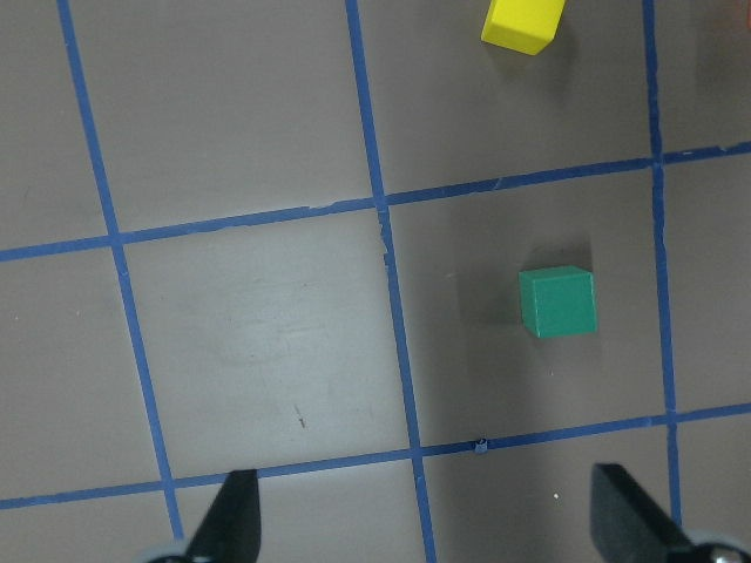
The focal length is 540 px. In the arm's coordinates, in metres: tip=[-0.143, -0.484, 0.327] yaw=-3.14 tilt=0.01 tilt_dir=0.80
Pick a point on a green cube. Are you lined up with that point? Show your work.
Green cube: pixel (559, 307)
Spot straight below the gripper: (396, 304)
Error right in the image ≈ 0.130 m
Error up in the image ≈ 0.002 m
Image right, in the arm's axes = (cos(yaw), sin(yaw)) = (cos(-3.14), sin(-3.14)) = (-1.000, -0.002)
Image up, in the arm's axes = (-sin(yaw), cos(yaw)) = (0.002, -1.000)
Move = error right × image right + error up × image up = 0.130 × (-1.000, -0.002) + 0.002 × (0.002, -1.000) = (-0.130, -0.002) m
Goal = tip + move = (-0.143, -0.484) + (-0.130, -0.002) = (-0.273, -0.486) m
Distance to move = √((-0.130)² + (-0.002)²) = 0.130 m
Lined up (within 0.02 m)? 0.130 ≥ 0.02, so no
